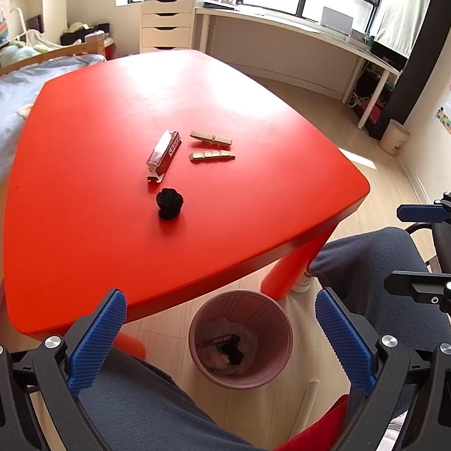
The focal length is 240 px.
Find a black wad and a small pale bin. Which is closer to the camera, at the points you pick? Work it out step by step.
Black wad: pixel (169, 203), depth ~ 22.6 cm
Small pale bin: pixel (395, 141), depth ~ 125.9 cm
Depths: 22.6 < 125.9
Closer: black wad
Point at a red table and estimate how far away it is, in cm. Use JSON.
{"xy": [96, 236], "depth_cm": 21.2}
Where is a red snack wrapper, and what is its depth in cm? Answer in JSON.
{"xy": [165, 154], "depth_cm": 27.1}
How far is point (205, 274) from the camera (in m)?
0.206
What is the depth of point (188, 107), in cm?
37.2
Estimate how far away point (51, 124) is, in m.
0.320
